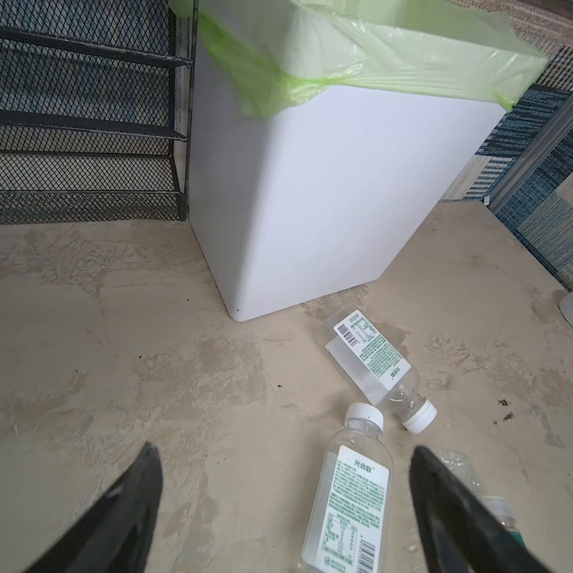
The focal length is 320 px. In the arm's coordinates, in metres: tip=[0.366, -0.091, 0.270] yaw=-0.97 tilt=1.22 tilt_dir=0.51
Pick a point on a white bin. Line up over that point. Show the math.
White bin: at (317, 185)
Where the gripper would land: (212, 547)
Offset right in the image ~ 0.042 m
Offset up in the image ~ 0.214 m
Image right, in the arm's axes = (cos(yaw), sin(yaw)) = (cos(-0.97), sin(-0.97)) = (0.565, -0.825)
Image up, in the arm's axes = (-sin(yaw), cos(yaw)) = (0.825, 0.565)
Move = offset right * image right + offset up * image up = 0.042 * (0.565, -0.825) + 0.214 * (0.825, 0.565) = (0.200, 0.086) m
New position = tip + move = (0.366, -0.091) + (0.200, 0.086) = (0.566, -0.005) m
Length of the move = sqrt(0.200**2 + 0.086**2) = 0.218 m
Lined up to begin with (within 0.02 m)? 0.218 >= 0.02, so no
